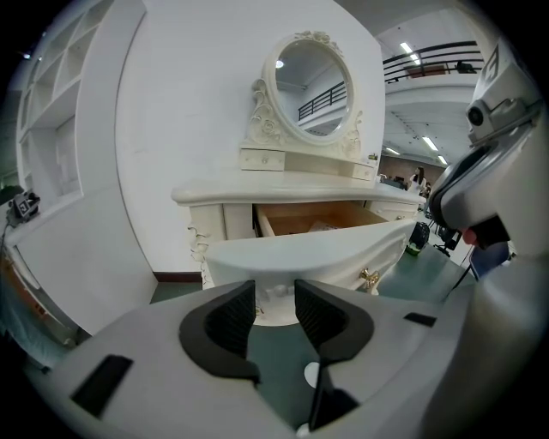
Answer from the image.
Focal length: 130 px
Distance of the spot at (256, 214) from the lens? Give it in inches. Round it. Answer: Roughly 11 inches.
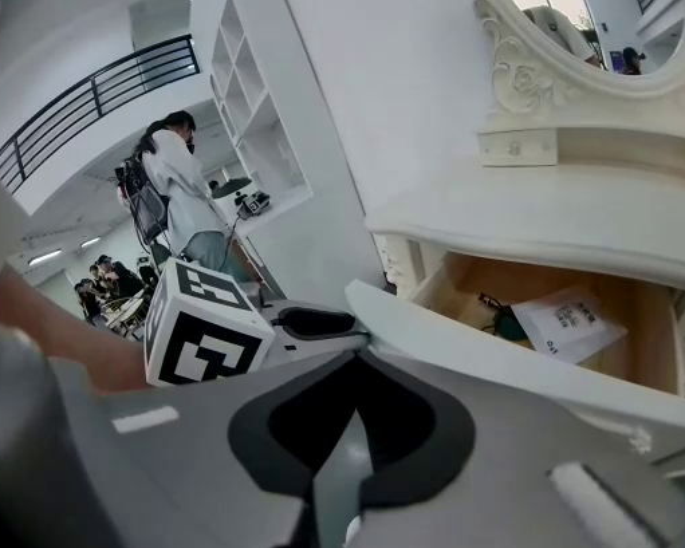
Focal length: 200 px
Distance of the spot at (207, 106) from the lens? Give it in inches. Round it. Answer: Roughly 82 inches.
